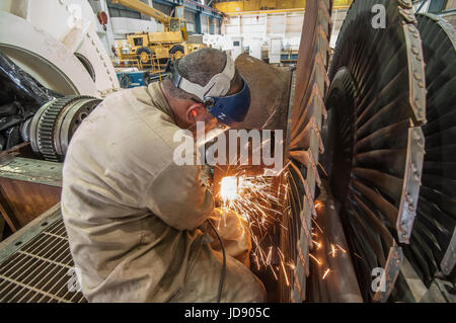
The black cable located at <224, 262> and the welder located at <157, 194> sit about 42.0 centimetres from each other.
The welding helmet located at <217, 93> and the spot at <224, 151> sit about 47.0 centimetres from each other.
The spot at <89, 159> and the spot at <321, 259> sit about 78.8 centimetres from each other.
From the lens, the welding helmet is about 102.8 centimetres away.
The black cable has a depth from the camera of 114.8 centimetres.
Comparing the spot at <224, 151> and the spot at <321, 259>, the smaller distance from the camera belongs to the spot at <321, 259>.
